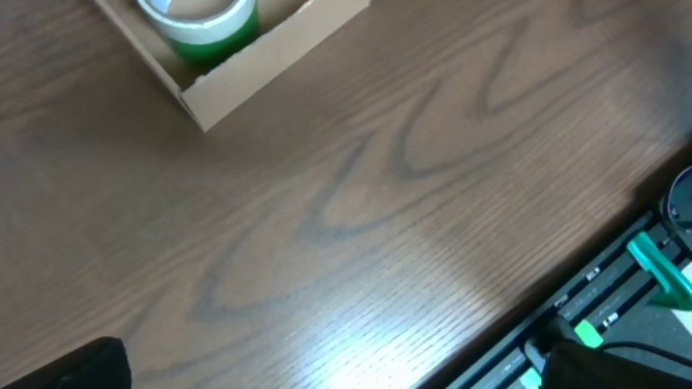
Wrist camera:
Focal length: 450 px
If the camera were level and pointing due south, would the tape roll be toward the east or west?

East.

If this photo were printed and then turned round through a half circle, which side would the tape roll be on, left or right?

Right.

